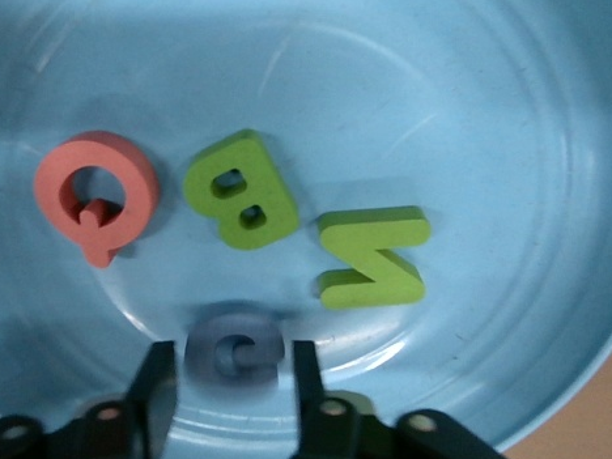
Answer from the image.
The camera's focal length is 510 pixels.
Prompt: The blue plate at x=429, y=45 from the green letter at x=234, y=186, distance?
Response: 63 millimeters.

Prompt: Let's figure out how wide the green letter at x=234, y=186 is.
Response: 23 millimeters.

